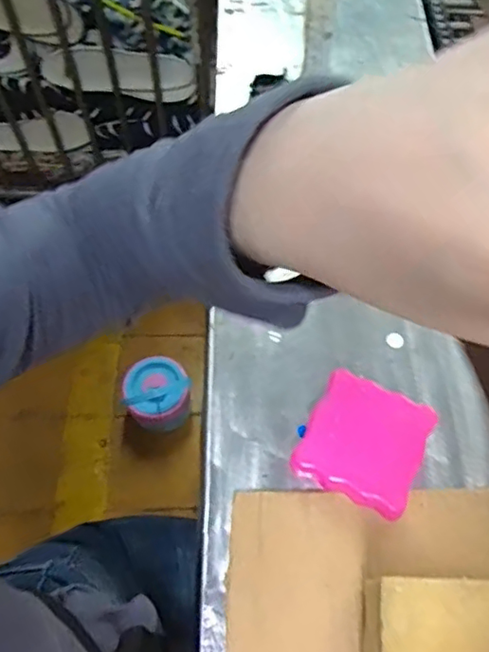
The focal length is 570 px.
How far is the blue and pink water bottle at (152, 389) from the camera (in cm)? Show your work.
Opposite edges: (156, 355), (156, 432)
Actual span ≈ 16.3 cm
Span in pixels = 432 - 355 = 77 px
Depth = focal length × actual span / span in pixels = 570 × 16.3 / 77 = 120.7 cm
